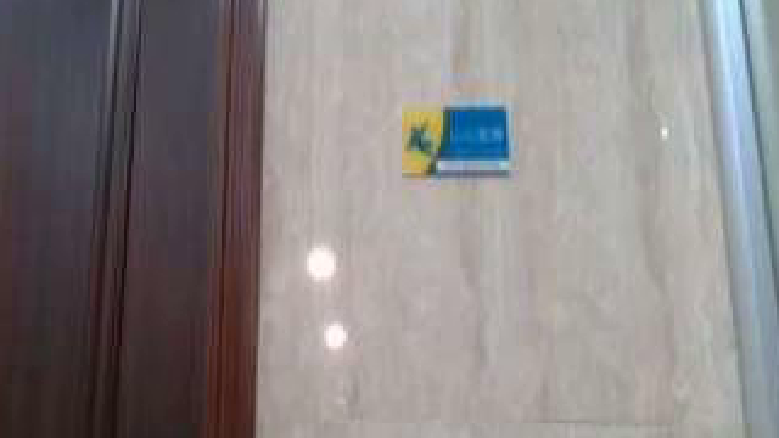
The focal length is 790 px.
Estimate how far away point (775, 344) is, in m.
0.74
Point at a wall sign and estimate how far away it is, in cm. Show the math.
Pixel: (449, 142)
Opposite edges: (402, 142), (507, 142)
Size in pixels = 507 - 402 = 105 px
Real size ≈ 11.2 cm
Depth = focal length × real size / size in pixels = 790 × 11.2 / 105 = 84.3 cm
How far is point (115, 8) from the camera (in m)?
1.03
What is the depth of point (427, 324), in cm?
80.5
